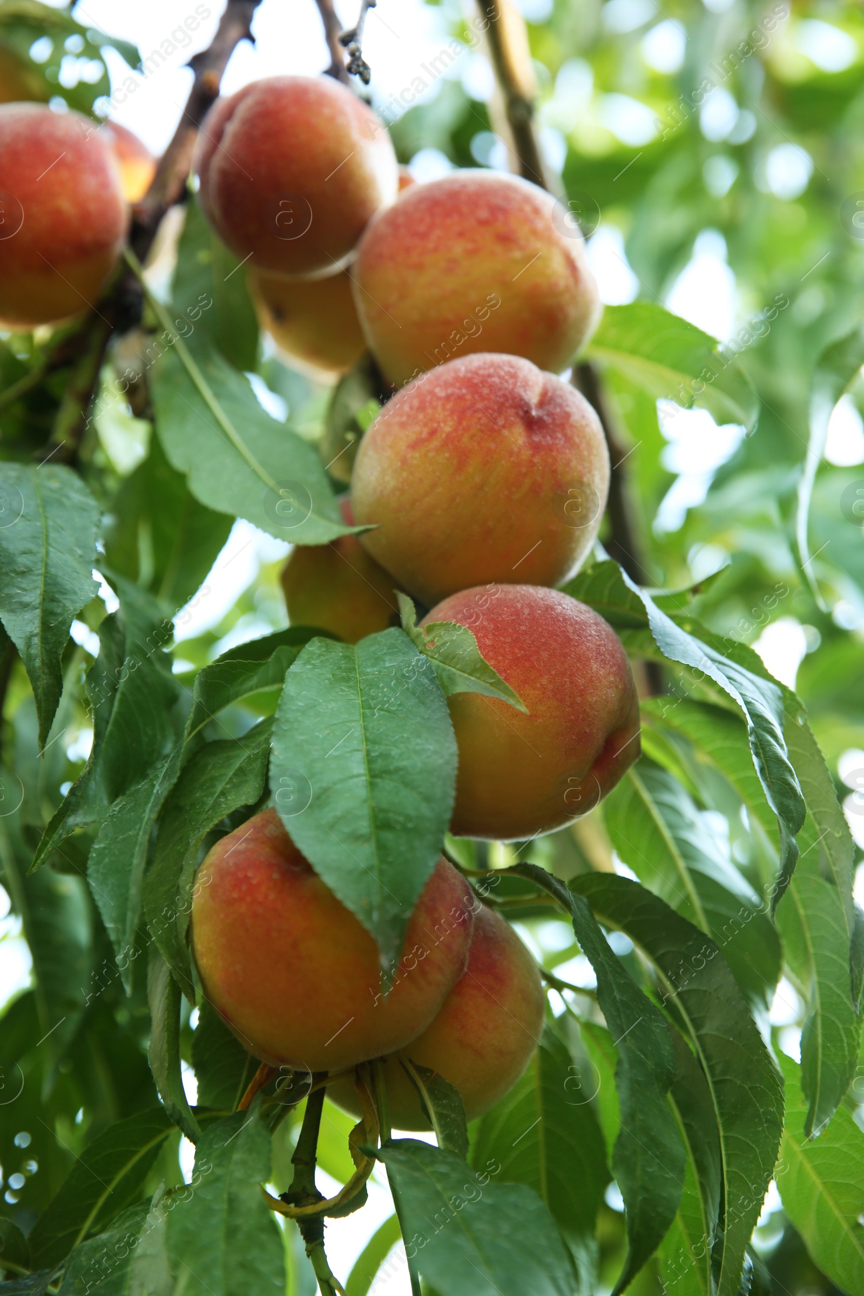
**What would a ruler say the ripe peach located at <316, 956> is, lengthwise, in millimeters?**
68 mm

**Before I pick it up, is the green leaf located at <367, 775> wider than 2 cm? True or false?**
true

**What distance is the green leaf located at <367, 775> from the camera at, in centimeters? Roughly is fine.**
38 cm

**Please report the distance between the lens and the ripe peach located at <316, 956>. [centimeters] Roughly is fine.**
40 cm

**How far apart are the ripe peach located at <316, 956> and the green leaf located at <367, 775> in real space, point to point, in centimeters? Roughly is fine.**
5 cm

